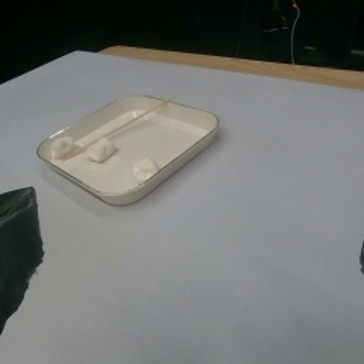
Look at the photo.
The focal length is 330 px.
(1) Quick one: depth of the spot at <300, 81>? Report lengths in inches.
Solution: Looks like 17.8 in.
(2) What's the as-the-crow-flies distance from the spot at <238, 151> to the spot at <300, 81>? Report lengths in inches.
Solution: 7.9 in or so.
(3) Taking 5.2 in as the threshold, is the spot at <55, 275> beyond it from the camera?
Solution: yes
